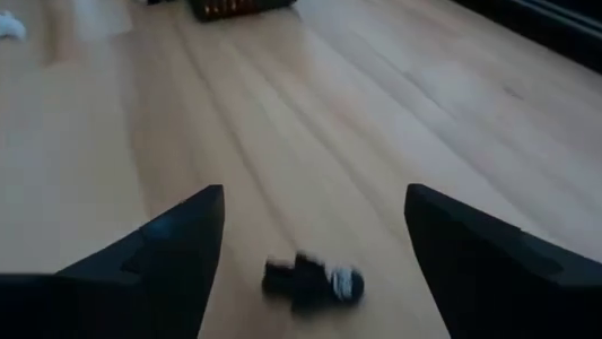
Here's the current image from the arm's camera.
Taking rightward in the camera view as positive, is the sideways position of the white ghost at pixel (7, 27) minus that of the gripper negative or positive? -> negative
If you stood where the camera is, facing the same way, which way, right or left, would you turn your head to look straight at the white ghost? -> left
